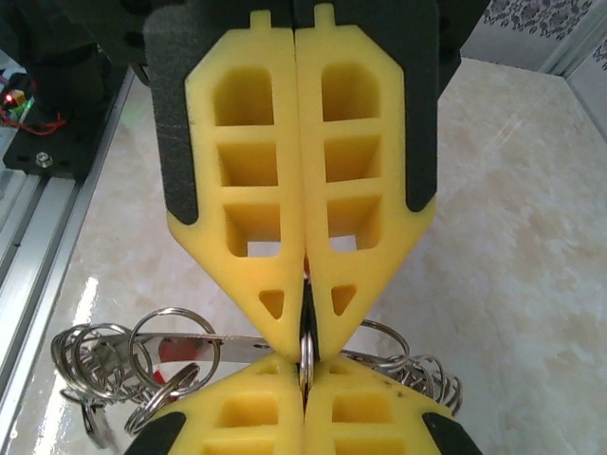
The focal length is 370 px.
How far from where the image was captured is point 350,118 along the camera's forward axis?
0.082 metres

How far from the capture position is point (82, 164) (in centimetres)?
35.2

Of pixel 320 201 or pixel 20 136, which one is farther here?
pixel 20 136

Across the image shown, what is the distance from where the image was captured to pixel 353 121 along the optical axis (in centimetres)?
6.9

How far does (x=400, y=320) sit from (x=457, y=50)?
277 millimetres

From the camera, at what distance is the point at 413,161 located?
0.071 meters

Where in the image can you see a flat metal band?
(204,338)

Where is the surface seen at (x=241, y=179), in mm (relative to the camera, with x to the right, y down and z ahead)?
(-13, -11, 81)

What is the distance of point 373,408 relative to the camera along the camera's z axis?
0.072 m

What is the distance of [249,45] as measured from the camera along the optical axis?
0.219 feet

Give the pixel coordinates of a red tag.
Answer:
(175, 351)

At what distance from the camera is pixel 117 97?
41.8cm

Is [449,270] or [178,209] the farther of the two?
[449,270]

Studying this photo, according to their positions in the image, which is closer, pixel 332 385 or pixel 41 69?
pixel 332 385

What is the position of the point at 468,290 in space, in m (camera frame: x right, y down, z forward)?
(0.168, 0.060, 0.379)

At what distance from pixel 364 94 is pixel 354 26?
0.040 ft

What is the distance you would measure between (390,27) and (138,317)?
29.2cm

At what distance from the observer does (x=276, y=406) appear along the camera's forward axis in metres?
0.068

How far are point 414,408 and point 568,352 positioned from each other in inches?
15.61
